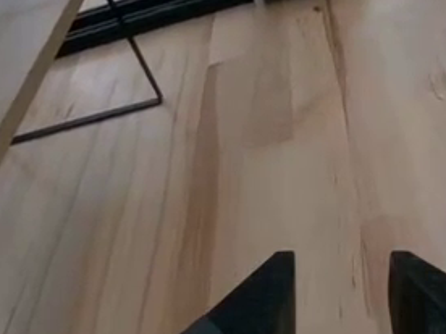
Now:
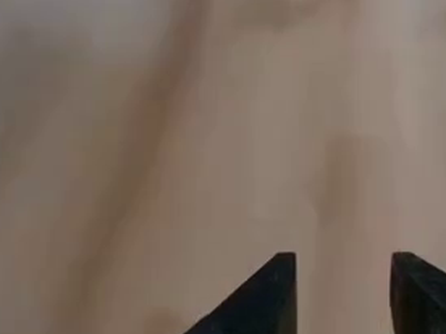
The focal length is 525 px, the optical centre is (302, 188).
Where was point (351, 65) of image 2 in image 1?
[360, 150]
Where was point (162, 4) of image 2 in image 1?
[179, 146]
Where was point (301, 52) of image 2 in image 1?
[311, 152]
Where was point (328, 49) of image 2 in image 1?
[336, 142]
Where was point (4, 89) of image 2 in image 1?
[62, 264]
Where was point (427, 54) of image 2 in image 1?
[428, 118]
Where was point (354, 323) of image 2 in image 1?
out of view
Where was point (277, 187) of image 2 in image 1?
[321, 289]
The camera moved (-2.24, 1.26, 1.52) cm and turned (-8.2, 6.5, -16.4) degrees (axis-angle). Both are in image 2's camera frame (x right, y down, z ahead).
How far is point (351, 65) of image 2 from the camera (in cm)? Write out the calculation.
Match in image 1: (360, 150)
Lens distortion: small
Without the rotation = (360, 150) rotated by (8.2, -6.5, 16.4) degrees = (321, 84)
Parallax in x = 321 - 351 = -30 px
Pixels from centre = 321 - 302 = 19 px
Depth = (focal length × move right - pixels from centre × move ahead) / parallax = (525 × (-2.24) - 19 × 1.52) / (-30) = (-1176 - 28.88) / (-30) = -1204.88 / (-30) = 40.2 cm
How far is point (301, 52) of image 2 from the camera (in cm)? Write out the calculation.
Match in image 1: (311, 152)
Lens distortion: small
Without the rotation = (311, 152) rotated by (8.2, -6.5, 16.4) degrees = (273, 71)
Parallax in x = 273 - 301 = -28 px
Pixels from centre = 273 - 302 = -29 px
Depth = (focal length × move right - pixels from centre × move ahead) / parallax = (525 × (-2.24) - (-29) × 1.52) / (-28) = (-1176 - (-44.08)) / (-28) = -1131.92 / (-28) = 40.4 cm
